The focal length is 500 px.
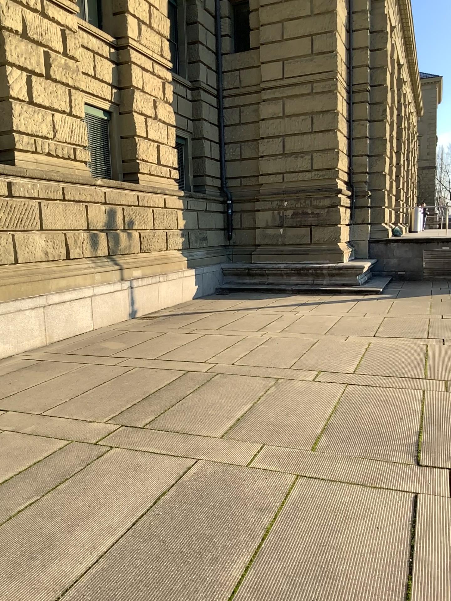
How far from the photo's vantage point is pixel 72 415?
445 centimetres

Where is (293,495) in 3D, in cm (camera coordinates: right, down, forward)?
(42, 124, 306)

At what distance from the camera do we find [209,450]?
12.3ft

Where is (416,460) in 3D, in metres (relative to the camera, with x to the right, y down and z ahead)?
(1.32, 1.14, 3.42)

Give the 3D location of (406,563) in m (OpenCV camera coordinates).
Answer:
(0.88, 1.30, 2.40)

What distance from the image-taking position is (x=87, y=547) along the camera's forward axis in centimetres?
263

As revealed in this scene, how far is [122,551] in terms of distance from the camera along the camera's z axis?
257cm

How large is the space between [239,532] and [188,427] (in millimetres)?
1569

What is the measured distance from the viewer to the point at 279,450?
369 cm

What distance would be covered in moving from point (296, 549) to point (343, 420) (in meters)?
1.78

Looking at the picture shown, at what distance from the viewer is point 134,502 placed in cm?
305

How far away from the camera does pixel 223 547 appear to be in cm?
258

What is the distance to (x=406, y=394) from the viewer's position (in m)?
4.66

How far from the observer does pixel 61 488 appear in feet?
10.7

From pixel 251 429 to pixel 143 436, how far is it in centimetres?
88
